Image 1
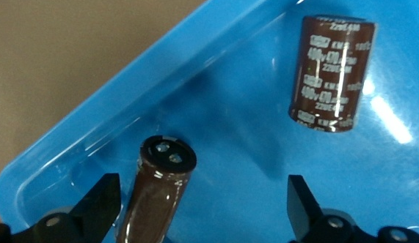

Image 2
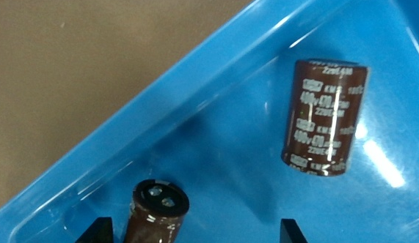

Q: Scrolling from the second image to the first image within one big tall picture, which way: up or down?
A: down
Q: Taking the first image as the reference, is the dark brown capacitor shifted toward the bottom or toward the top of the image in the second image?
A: toward the bottom
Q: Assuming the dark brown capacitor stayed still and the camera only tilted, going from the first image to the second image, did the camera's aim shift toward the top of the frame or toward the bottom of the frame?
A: toward the top of the frame
